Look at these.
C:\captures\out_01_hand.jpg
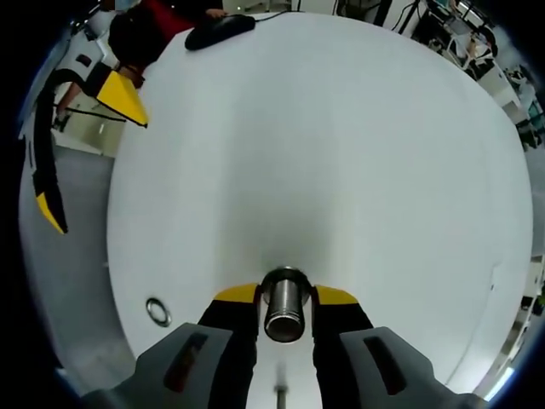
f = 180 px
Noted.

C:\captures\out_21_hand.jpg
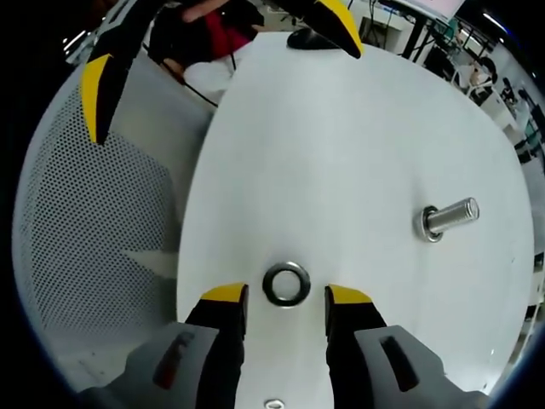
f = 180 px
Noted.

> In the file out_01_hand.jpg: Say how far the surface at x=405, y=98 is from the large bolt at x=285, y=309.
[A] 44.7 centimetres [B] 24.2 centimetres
B
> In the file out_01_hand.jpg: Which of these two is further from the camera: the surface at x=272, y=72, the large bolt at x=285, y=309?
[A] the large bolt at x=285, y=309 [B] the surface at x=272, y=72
B
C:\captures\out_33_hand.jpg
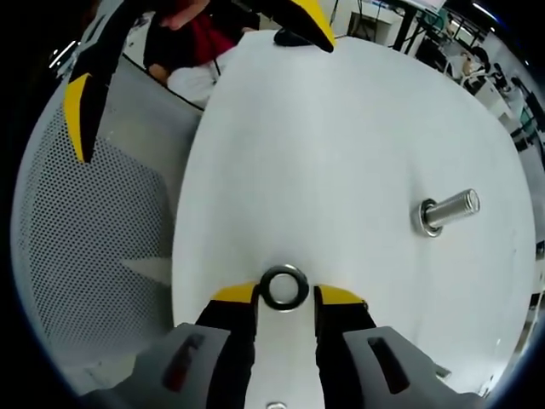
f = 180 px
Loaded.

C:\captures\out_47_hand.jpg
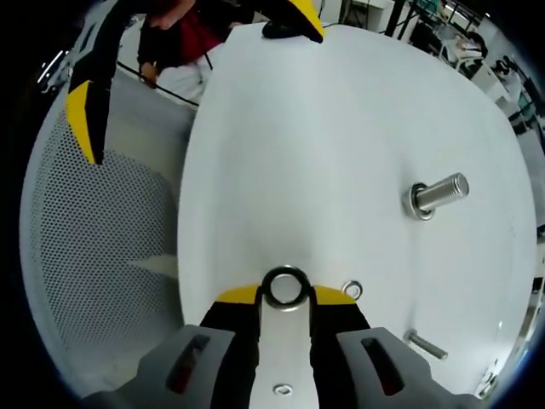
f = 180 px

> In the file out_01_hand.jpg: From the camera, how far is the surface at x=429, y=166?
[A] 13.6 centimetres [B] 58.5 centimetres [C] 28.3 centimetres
A
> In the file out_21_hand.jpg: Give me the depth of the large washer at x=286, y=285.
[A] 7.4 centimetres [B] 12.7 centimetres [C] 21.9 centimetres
B
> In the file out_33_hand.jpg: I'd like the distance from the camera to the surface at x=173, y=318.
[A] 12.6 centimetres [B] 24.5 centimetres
A
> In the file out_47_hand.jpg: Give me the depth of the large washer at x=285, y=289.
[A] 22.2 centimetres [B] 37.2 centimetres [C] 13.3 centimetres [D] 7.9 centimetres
C
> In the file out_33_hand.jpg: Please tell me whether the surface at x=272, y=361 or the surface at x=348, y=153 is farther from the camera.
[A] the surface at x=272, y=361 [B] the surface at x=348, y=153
B
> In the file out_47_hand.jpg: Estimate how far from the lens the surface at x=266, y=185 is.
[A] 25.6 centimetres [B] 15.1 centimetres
B
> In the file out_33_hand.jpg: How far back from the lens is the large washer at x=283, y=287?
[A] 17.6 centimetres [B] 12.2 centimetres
B
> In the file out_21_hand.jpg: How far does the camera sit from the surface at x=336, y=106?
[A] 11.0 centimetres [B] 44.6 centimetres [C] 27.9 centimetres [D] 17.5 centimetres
D
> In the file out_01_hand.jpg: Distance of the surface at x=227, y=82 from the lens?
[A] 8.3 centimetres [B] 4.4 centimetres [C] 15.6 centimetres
C
